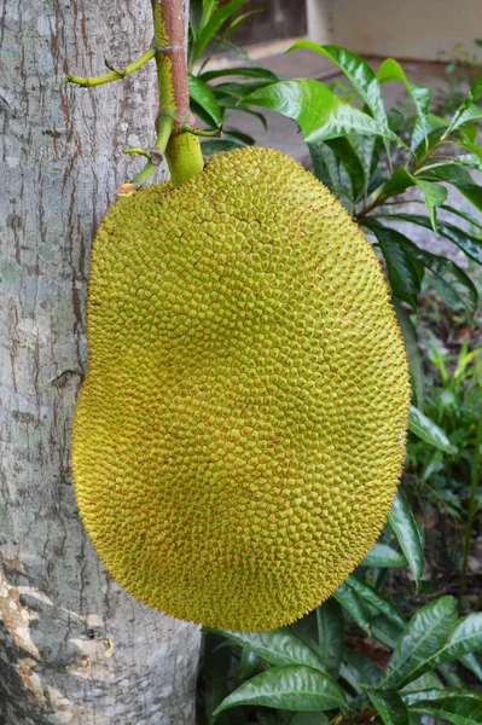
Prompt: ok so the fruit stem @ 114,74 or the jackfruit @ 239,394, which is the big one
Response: the jackfruit

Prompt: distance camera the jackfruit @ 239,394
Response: around 1043 mm

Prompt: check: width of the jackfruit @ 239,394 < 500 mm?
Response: yes

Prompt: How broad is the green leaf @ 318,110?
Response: around 58 mm

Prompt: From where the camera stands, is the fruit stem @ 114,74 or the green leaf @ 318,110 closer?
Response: the fruit stem

